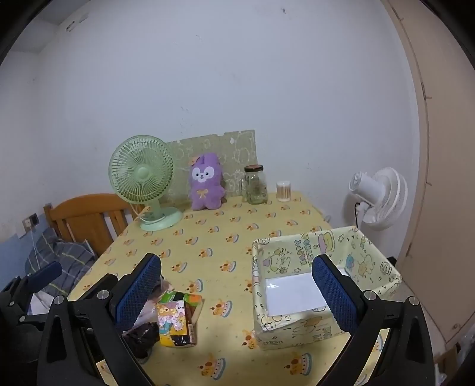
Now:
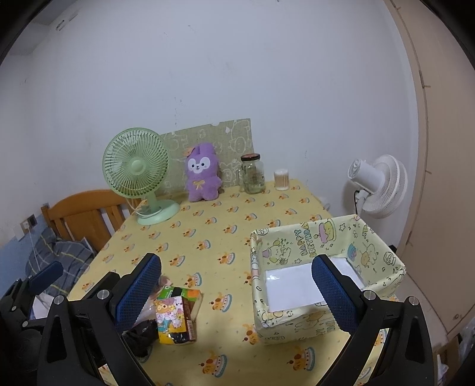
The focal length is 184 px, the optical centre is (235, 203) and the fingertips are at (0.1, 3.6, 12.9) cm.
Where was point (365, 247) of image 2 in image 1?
[362, 258]
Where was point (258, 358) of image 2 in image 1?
[256, 362]
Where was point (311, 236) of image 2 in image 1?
[311, 246]
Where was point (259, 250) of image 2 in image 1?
[260, 259]
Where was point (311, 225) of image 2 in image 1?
[311, 235]
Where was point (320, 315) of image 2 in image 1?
[317, 320]
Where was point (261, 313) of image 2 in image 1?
[261, 317]
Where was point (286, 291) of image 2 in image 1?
[286, 297]
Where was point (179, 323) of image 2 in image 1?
[180, 326]
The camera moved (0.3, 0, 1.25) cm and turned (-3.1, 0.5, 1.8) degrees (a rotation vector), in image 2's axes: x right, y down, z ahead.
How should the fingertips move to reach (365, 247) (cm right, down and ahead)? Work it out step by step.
Match in image 1: (362, 258)
Lens distortion: too large to triangulate
Estimated depth: about 23.2 cm
Right of the camera: about 20.5 cm
Down from the camera: about 7.0 cm
From the fingertips = (right, down, depth) - fingertips = (20.5, 7.0, 23.2) - (0.1, 3.6, 12.9) = (20.4, 3.4, 10.3) cm
Between the fingers? no
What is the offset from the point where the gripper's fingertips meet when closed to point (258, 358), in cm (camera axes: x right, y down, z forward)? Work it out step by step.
Match in image 1: (256, 362)
Lens distortion: too large to triangulate
Estimated depth: about 17.4 cm
Right of the camera: about 2.9 cm
Down from the camera: about 20.1 cm
From the fingertips = (right, down, depth) - fingertips = (2.9, 20.1, 17.4) - (0.1, 3.6, 12.9) = (2.8, 16.5, 4.5) cm
Between the fingers? no
